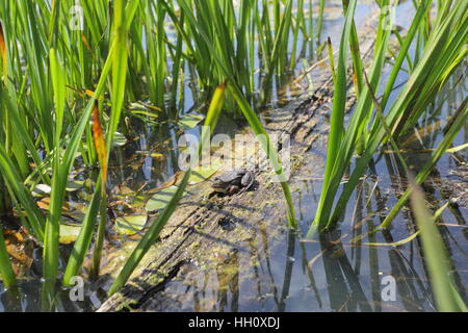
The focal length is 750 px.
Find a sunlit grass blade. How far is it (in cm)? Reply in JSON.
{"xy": [173, 201], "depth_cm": 101.7}
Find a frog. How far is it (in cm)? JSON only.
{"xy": [234, 181], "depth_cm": 134.4}
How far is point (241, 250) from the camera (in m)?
1.192
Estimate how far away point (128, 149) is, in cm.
157.3
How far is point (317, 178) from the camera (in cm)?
137.7
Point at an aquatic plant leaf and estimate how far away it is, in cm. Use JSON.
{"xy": [100, 143], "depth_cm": 99.9}
